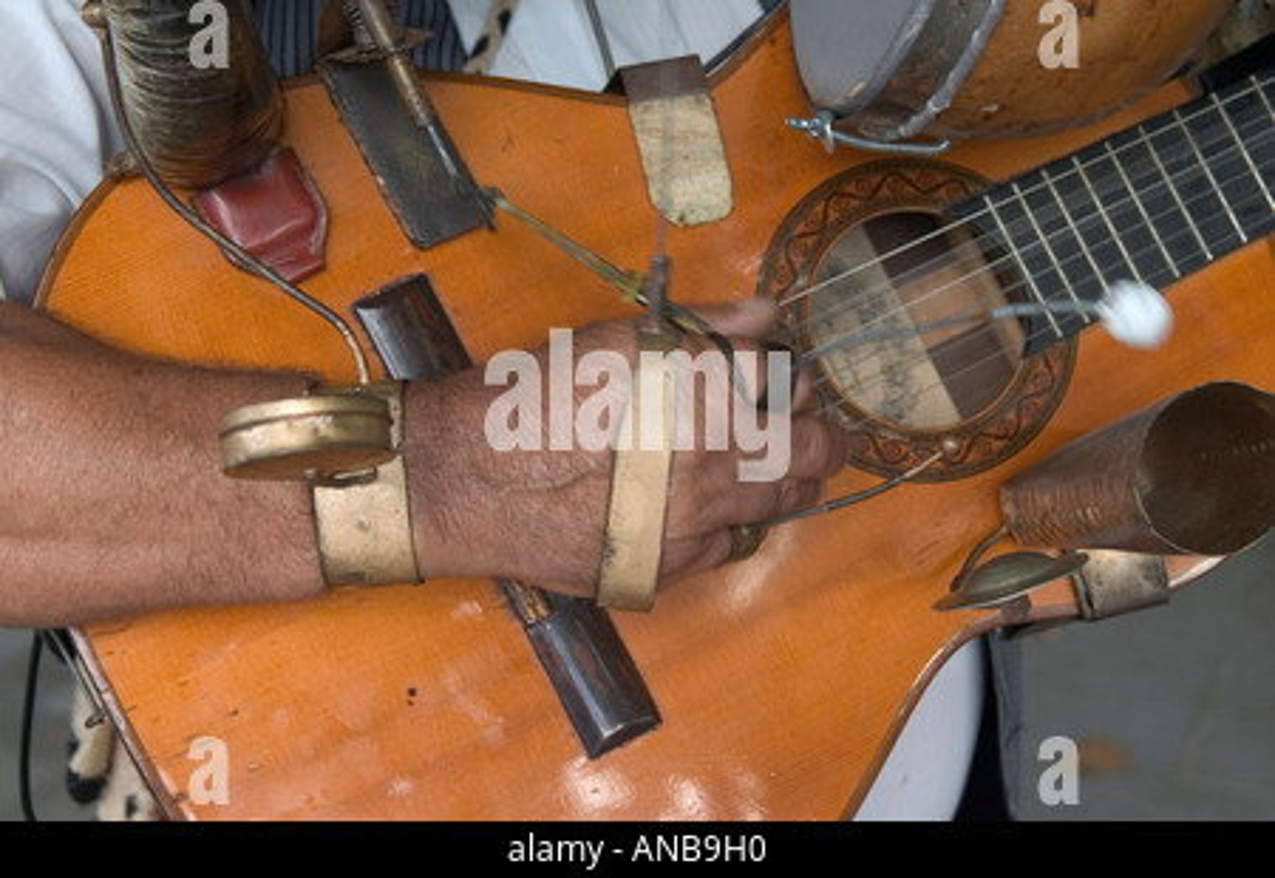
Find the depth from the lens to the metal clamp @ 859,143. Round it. 72 centimetres
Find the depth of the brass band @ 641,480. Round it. 67 centimetres
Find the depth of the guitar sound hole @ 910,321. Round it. 79 centimetres
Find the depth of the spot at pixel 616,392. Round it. 68 centimetres
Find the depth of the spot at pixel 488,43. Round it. 81 centimetres
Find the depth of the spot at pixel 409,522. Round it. 68 centimetres
